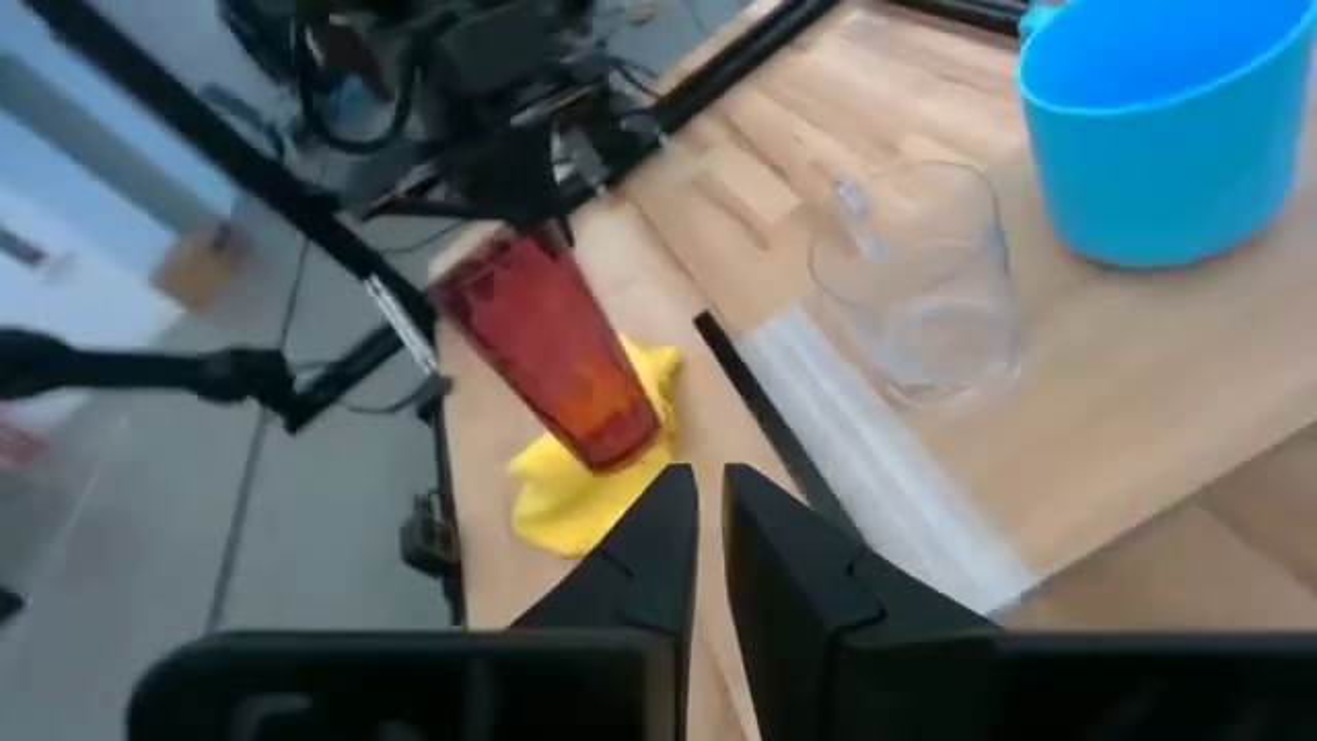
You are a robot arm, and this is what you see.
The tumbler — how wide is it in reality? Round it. 7 centimetres
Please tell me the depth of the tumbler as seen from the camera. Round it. 41 centimetres
